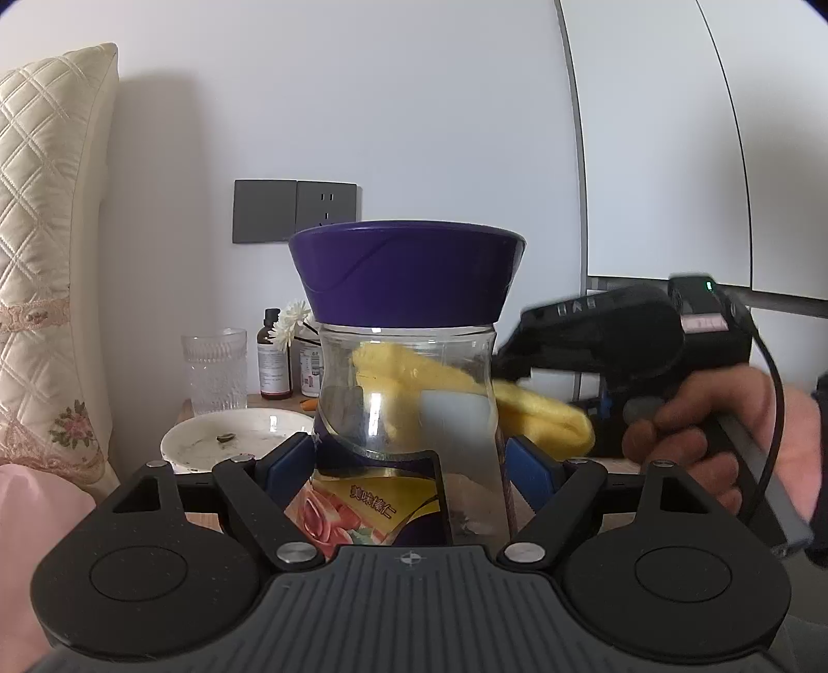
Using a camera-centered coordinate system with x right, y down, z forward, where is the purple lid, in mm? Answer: (-7, -24, 119)
